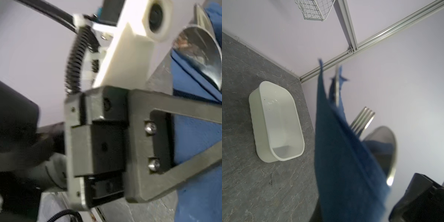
### How far into the scene is the point at (182, 40), counting from the camera, in millimetres?
The camera is 151 mm from the point at (182, 40).

### The point at (83, 17) is how far from the utensils at (217, 50), in millimetres?
They're about 108 mm apart.

### Give the depth of the utensils at (217, 50) relative to the camera. Measure in millimetres.
Roughly 136 mm from the viewpoint.

